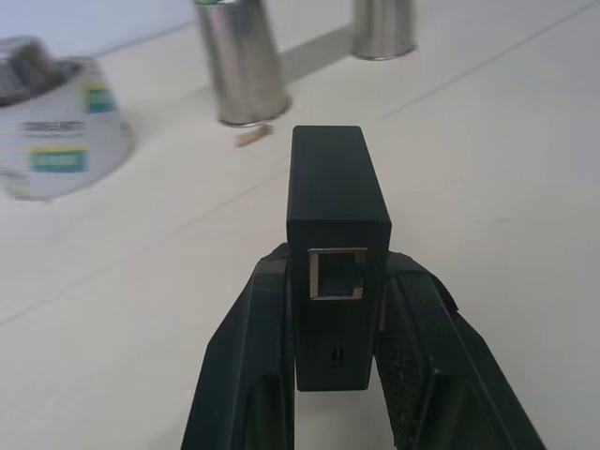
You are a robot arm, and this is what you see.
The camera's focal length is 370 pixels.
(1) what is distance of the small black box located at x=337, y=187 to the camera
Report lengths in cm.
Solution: 7.5
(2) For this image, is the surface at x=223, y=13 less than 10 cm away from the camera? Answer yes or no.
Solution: No
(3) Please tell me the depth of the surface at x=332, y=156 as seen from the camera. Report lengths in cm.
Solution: 8.7
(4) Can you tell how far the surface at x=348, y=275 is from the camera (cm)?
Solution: 7.2
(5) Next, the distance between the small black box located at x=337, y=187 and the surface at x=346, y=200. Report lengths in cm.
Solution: 0.5
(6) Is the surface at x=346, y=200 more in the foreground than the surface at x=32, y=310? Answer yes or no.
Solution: Yes
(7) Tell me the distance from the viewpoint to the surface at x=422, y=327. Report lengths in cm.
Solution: 6.3
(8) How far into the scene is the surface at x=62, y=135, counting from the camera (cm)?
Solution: 24.7
